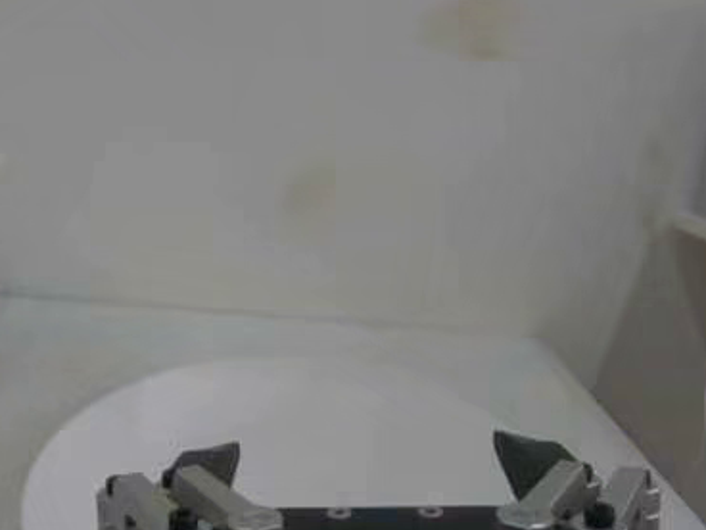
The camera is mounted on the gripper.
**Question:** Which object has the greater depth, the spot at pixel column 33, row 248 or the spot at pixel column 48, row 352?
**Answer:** The spot at pixel column 33, row 248

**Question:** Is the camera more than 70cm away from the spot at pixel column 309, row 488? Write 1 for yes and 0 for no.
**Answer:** 0

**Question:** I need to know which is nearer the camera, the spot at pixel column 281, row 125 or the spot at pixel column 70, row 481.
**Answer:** The spot at pixel column 70, row 481

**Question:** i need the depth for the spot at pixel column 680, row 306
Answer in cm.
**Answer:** 75.8cm

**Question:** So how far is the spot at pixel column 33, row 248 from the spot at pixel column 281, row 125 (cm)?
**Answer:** 29.6cm

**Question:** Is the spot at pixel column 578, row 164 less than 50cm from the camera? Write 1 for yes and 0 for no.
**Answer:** 0

